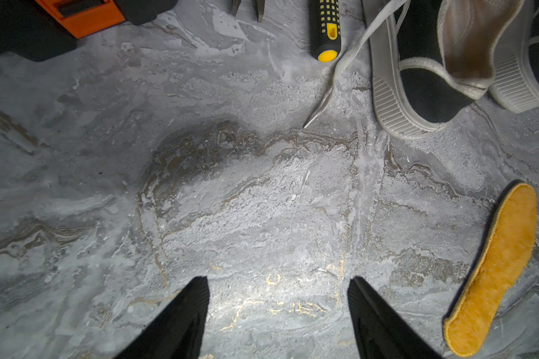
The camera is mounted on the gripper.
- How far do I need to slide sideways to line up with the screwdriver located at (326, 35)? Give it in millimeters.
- The left/right displacement of the screwdriver located at (326, 35) relative to the tool tip is 43 millimeters to the right.
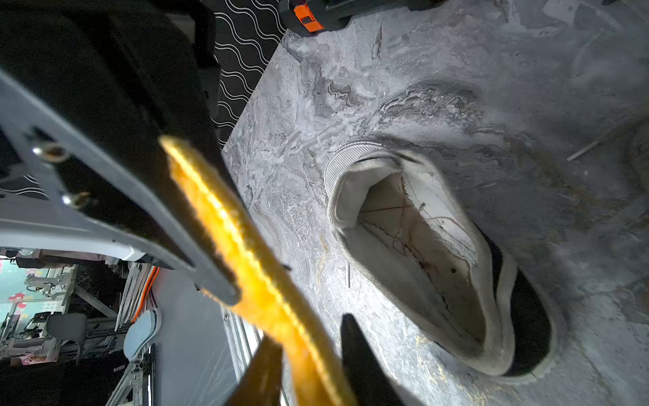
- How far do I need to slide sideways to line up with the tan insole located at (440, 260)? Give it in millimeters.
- The left/right displacement of the tan insole located at (440, 260) relative to the tool tip is 111 millimeters to the right.
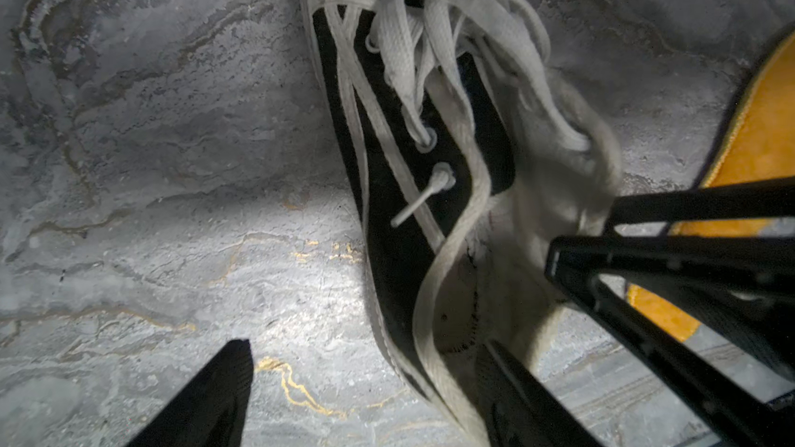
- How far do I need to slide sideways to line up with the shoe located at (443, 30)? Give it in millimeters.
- The left/right displacement of the shoe located at (443, 30) relative to the tool tip is 32 millimeters to the right.
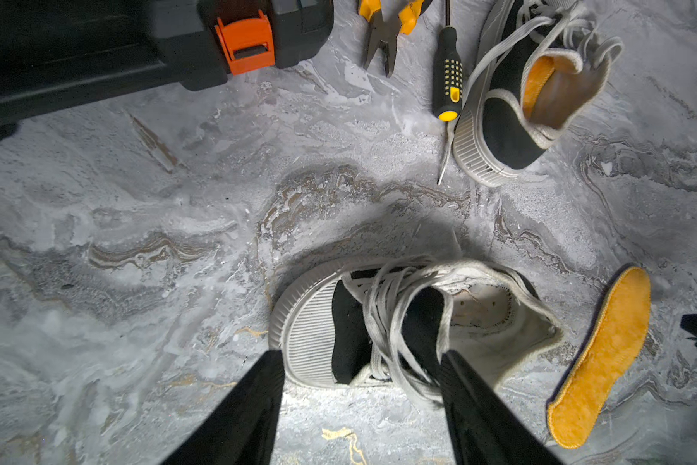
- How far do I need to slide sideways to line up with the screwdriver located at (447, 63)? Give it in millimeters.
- The left/right displacement of the screwdriver located at (447, 63) relative to the tool tip is 86 millimeters to the right.
